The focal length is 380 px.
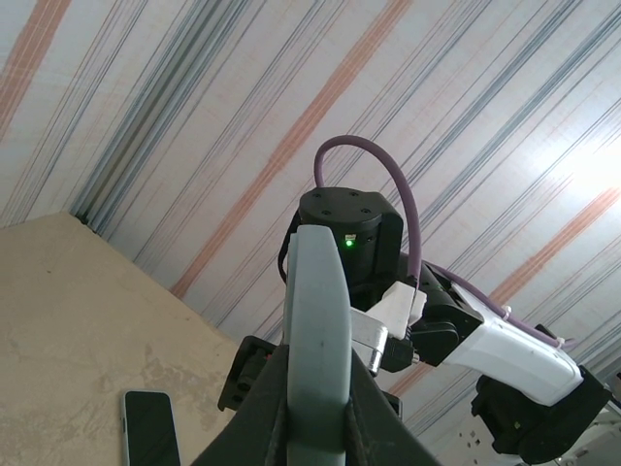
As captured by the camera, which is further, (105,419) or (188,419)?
(188,419)

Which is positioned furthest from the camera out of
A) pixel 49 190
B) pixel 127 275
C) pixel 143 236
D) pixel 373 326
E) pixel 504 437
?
pixel 143 236

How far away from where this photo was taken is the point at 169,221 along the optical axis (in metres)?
0.81

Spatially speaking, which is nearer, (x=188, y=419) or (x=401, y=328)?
(x=401, y=328)

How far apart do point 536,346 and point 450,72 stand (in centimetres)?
51.0

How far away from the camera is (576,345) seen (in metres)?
0.78

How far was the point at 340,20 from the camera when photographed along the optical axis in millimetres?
677

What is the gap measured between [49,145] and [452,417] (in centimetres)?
96.6

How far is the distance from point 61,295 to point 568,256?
3.016 feet

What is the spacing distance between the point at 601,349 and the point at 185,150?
95.2 cm

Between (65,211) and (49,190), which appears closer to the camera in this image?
(49,190)

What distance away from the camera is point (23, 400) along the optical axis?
451 mm

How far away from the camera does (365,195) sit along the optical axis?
27.1cm

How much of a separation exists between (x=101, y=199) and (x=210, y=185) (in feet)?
0.78

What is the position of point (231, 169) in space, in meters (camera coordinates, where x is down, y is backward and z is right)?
(-0.124, -0.769, -0.153)

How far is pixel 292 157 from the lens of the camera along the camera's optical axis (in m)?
0.75

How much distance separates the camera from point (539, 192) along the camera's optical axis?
0.71 m

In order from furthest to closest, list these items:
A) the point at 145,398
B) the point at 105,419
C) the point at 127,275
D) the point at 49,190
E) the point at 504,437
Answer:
1. the point at 127,275
2. the point at 49,190
3. the point at 145,398
4. the point at 105,419
5. the point at 504,437

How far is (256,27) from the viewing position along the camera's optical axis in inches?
27.34

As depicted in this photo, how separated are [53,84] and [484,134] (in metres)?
0.70

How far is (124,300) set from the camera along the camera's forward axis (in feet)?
2.23

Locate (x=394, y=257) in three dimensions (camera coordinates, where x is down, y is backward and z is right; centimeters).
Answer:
(1.9, -26.1, 6.0)

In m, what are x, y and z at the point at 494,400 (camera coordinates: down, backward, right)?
(0.194, -0.428, 0.215)
